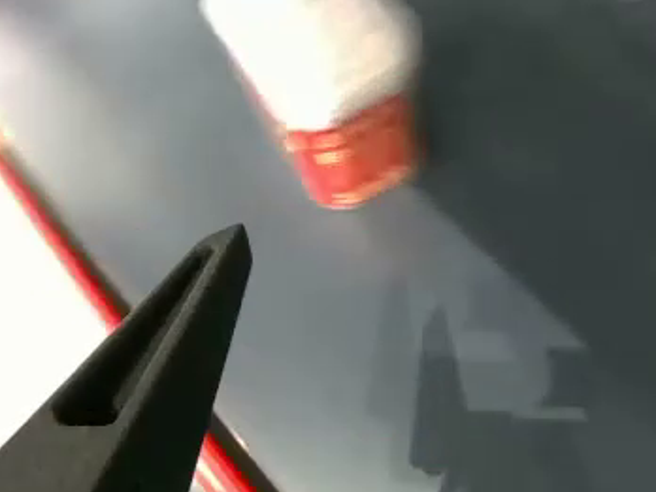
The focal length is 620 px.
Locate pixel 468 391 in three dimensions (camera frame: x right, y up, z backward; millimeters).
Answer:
(59, -61, -253)

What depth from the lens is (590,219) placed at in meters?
0.280

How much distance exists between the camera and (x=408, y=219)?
0.979 ft

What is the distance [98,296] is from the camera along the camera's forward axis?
0.314 meters

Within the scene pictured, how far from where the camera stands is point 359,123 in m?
0.262

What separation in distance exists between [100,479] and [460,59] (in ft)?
1.040

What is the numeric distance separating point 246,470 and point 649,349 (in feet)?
0.579

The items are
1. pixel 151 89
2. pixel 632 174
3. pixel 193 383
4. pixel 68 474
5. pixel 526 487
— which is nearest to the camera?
pixel 68 474

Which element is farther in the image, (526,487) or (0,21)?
(0,21)

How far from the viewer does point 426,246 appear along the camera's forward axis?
28.9 centimetres

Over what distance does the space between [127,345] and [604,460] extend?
200 millimetres

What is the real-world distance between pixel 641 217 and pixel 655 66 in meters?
0.094

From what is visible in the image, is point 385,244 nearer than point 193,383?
No

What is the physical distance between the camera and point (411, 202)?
30.3 cm

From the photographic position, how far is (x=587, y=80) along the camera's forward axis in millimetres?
324

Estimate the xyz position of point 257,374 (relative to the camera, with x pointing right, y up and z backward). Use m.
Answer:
(-0.029, -0.056, -0.278)

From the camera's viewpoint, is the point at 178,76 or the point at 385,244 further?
the point at 178,76

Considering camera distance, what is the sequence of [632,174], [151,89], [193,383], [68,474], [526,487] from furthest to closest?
[151,89] > [632,174] > [526,487] > [193,383] > [68,474]

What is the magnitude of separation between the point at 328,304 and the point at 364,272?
22 mm

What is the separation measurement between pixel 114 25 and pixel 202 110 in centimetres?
9.5

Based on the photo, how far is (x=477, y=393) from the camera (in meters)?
0.252

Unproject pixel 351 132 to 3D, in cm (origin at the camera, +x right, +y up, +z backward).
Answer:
(1.1, 4.7, -26.5)

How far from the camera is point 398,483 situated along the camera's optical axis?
0.797 ft
